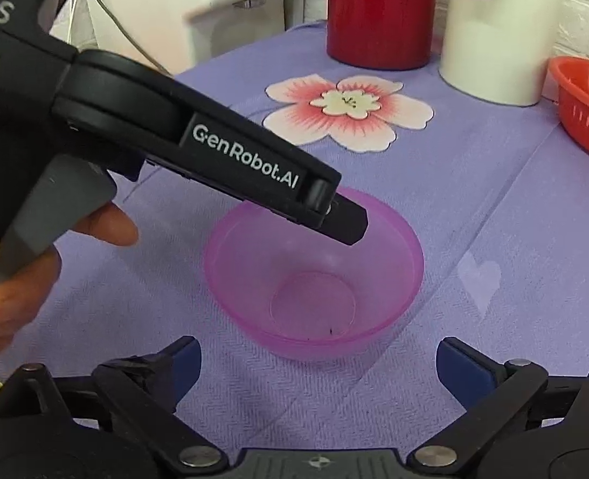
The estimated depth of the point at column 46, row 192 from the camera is 11.3 cm.
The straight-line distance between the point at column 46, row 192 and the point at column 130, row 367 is 6.5 cm.
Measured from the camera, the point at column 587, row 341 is 18.3 cm away.
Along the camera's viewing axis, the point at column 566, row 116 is 32.5 cm out.
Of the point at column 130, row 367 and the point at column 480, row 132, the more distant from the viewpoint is the point at column 480, row 132.
